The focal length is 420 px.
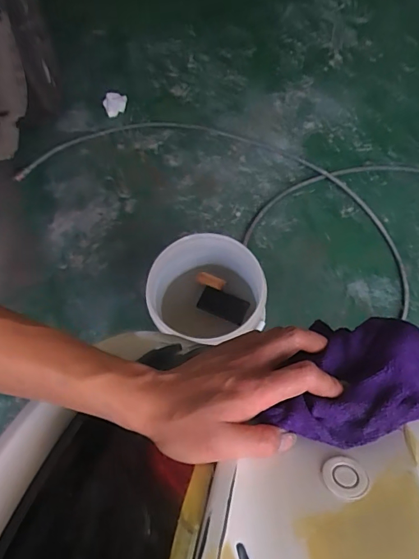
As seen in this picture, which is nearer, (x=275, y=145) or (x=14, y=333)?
(x=14, y=333)

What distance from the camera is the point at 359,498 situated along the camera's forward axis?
0.922 ft

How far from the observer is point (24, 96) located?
138.6 centimetres

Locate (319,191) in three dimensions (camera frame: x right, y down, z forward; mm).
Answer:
(400, -320, 1518)

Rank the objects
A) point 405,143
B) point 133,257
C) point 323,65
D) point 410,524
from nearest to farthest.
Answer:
point 410,524
point 133,257
point 405,143
point 323,65

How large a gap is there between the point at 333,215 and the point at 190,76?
93.0 centimetres

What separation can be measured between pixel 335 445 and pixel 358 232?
1.220 metres

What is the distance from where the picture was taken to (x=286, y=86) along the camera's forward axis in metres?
1.845

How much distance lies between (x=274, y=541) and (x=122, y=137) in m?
1.708

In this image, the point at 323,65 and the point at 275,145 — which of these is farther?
the point at 323,65

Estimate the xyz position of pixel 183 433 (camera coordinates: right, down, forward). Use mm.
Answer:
(-18, 108, 293)

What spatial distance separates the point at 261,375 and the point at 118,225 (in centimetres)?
129.9

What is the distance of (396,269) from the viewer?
1373mm

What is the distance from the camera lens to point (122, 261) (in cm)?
143.3

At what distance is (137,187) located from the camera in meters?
1.614

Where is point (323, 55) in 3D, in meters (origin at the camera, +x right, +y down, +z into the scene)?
(0.507, -0.991, 1.860)

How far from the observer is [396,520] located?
270 mm

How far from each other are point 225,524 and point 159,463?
0.071 metres

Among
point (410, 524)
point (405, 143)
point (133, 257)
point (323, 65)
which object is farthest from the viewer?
point (323, 65)

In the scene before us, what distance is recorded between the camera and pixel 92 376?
0.306m

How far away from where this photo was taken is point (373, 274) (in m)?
1.413

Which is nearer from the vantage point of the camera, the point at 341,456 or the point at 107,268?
the point at 341,456

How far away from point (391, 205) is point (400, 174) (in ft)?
0.483
